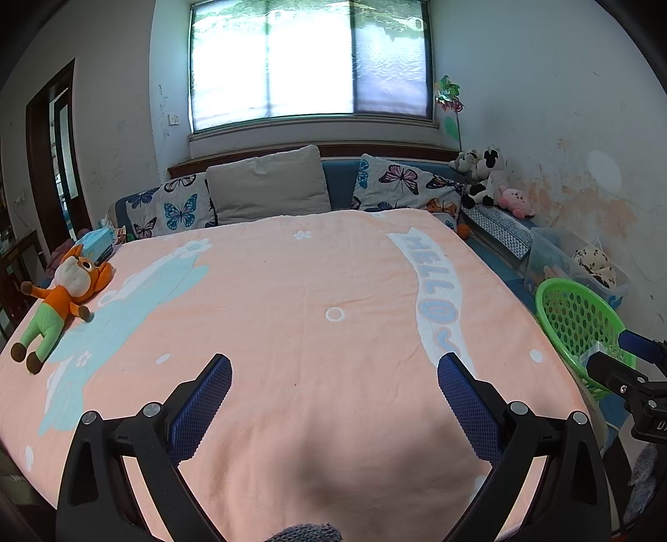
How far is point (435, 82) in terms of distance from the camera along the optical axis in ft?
5.179

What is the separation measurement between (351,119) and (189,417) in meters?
2.127

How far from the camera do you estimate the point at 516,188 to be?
108.3cm

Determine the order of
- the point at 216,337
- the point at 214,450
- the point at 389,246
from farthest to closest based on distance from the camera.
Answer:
the point at 389,246 → the point at 216,337 → the point at 214,450

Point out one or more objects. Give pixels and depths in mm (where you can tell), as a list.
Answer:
- peach blanket [292,300]: 364 mm
- plush fox [63,292]

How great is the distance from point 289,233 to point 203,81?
203.1 centimetres

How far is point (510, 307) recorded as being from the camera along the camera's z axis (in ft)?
1.067

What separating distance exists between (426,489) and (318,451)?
0.099 m

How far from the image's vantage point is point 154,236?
3.613ft

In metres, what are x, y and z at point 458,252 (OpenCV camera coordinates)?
(0.255, -0.065, 0.474)

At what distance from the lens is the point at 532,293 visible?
0.803m

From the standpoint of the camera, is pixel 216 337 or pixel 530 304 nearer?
pixel 216 337

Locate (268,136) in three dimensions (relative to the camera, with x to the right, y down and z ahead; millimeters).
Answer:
(-501, -1140, 1715)

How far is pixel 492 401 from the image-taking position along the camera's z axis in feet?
0.219

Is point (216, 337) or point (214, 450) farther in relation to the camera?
point (216, 337)

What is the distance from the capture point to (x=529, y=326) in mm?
291

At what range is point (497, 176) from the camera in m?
1.094

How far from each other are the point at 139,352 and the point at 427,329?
1.281ft
